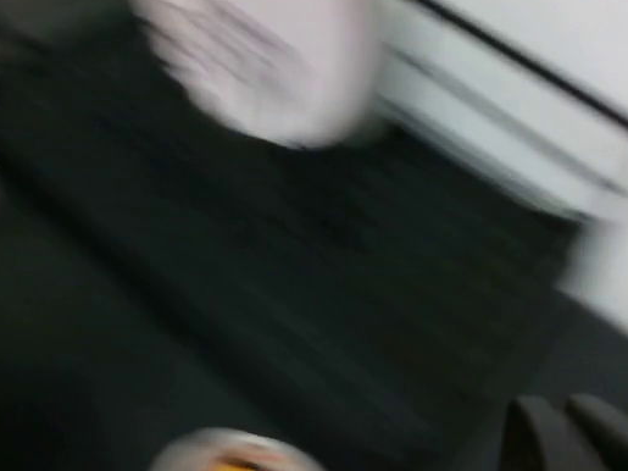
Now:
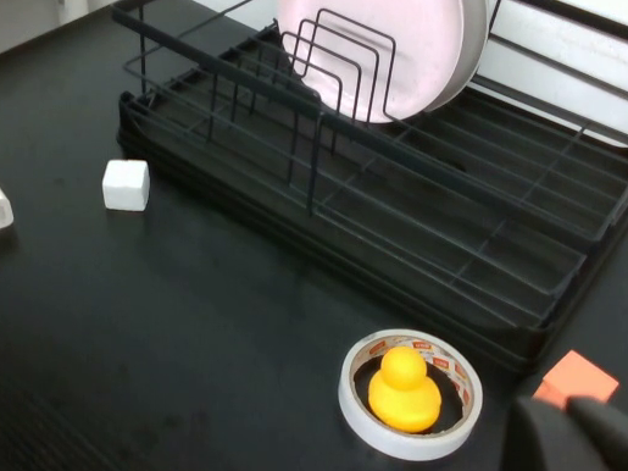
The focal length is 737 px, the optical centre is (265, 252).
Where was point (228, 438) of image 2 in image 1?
out of view
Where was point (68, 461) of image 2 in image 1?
out of view
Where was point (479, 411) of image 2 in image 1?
out of view
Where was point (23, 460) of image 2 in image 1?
out of view
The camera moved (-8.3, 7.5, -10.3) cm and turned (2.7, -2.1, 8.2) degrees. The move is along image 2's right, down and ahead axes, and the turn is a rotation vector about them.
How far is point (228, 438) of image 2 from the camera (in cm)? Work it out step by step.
In image 1: out of view, so can't triangulate
Depth ≈ 49.5 cm
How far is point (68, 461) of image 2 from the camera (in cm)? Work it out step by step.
In image 1: out of view, so can't triangulate
Depth ≈ 47.4 cm
